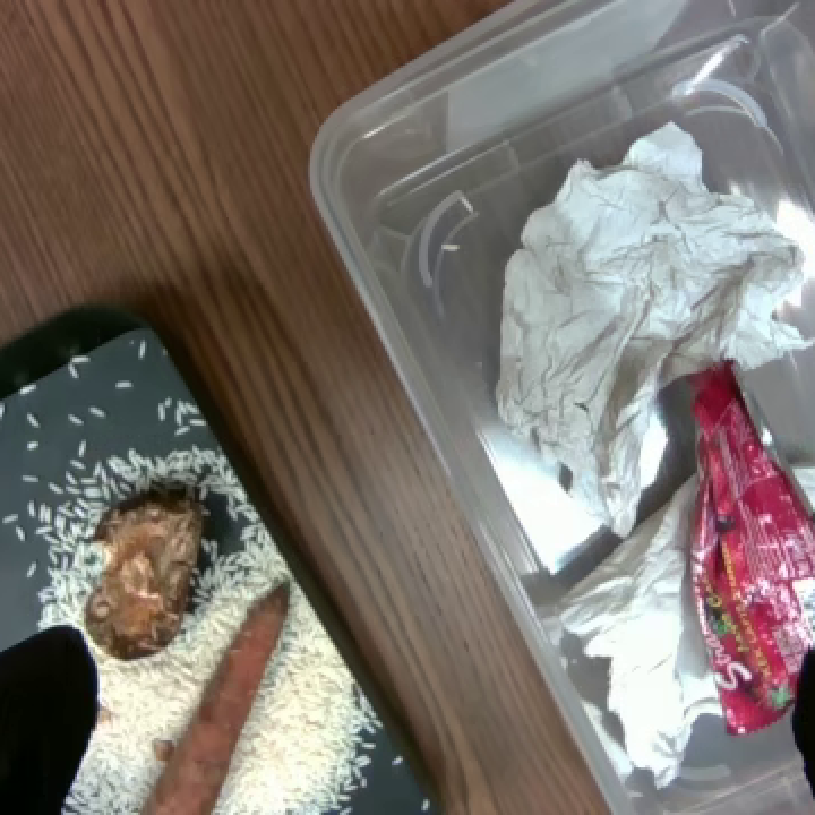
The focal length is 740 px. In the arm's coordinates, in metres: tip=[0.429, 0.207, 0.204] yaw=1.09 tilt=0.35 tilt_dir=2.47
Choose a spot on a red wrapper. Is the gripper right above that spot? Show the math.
Red wrapper: at (775, 592)
Going straight down, the gripper lands at: (411, 432)
Error right in the image ≈ 0.135 m
Error up in the image ≈ -0.053 m
Image right, in the arm's axes = (cos(yaw), sin(yaw)) = (cos(1.09), sin(1.09)) = (0.462, 0.887)
Image up, in the arm's axes = (-sin(yaw), cos(yaw)) = (-0.887, 0.462)
Move = error right × image right + error up × image up = 0.135 × (0.462, 0.887) + (-0.053) × (-0.887, 0.462) = (0.109, 0.095) m
Target = tip + move = (0.429, 0.207) + (0.109, 0.095) = (0.538, 0.302) m
Distance to move = √(0.109² + 0.095²) = 0.145 m
Lined up (within 0.02 m)? 0.145 ≥ 0.02, so no
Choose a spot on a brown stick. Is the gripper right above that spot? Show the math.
Brown stick: at (191, 782)
Going straight down, the gripper lands at: (411, 432)
Error right in the image ≈ -0.086 m
Error up in the image ≈ -0.135 m
Image right, in the arm's axes = (cos(yaw), sin(yaw)) = (cos(1.09), sin(1.09)) = (0.462, 0.887)
Image up, in the arm's axes = (-sin(yaw), cos(yaw)) = (-0.887, 0.462)
Move = error right × image right + error up × image up = -0.086 × (0.462, 0.887) + (-0.135) × (-0.887, 0.462) = (0.080, -0.139) m
Target = tip + move = (0.429, 0.207) + (0.080, -0.139) = (0.509, 0.068) m
Distance to move = √(0.080² + (-0.139)²) = 0.160 m
Lined up (within 0.02 m)? 0.160 ≥ 0.02, so no
